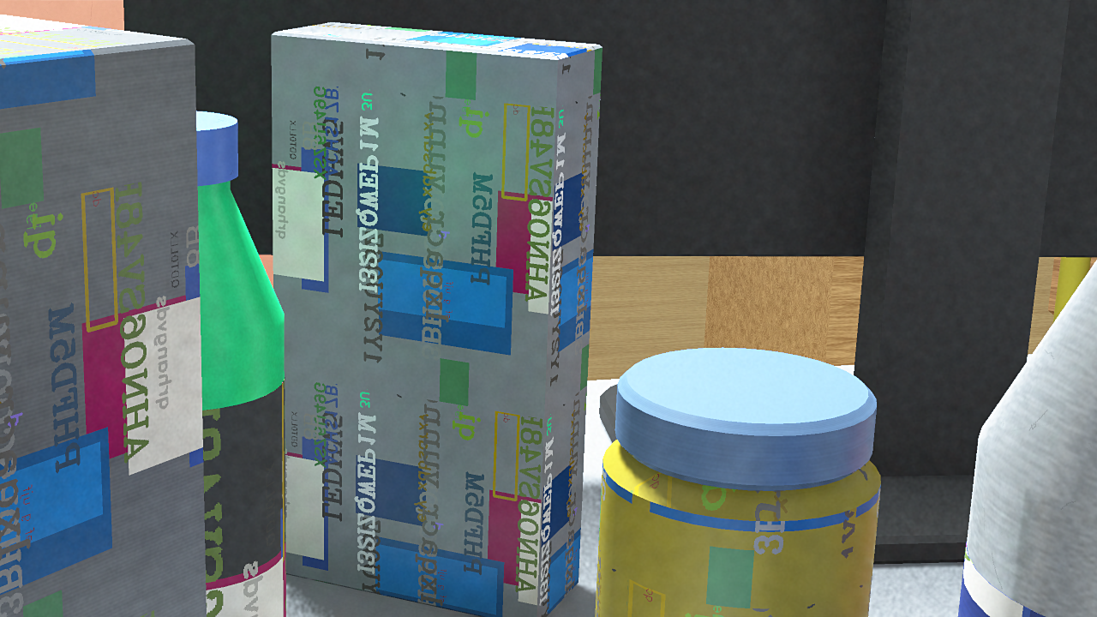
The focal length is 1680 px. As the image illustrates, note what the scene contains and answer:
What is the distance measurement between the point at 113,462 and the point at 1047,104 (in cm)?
40.4

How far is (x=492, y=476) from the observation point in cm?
49.1

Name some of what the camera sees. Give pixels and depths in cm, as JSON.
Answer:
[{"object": "jar", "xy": [738, 488], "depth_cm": 35.3}]

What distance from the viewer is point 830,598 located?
1.184 feet

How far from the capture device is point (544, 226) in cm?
46.6

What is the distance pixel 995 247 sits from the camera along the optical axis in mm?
585

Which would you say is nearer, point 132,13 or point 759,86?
point 132,13

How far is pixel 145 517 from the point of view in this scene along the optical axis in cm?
26.8

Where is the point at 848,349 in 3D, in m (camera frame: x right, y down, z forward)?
(0.475, 0.064, 2.655)

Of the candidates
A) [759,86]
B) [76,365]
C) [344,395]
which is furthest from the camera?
[759,86]

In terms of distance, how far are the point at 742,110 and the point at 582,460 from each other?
0.482 feet

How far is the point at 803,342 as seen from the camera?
8.935 ft

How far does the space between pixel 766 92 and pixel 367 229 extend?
0.170 m

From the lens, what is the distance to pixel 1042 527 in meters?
0.256

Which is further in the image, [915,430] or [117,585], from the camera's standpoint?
[915,430]

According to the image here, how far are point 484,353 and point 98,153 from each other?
244mm

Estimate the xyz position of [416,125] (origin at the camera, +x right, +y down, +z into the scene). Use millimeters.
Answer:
(-37, -52, 473)

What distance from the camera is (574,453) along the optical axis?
509mm
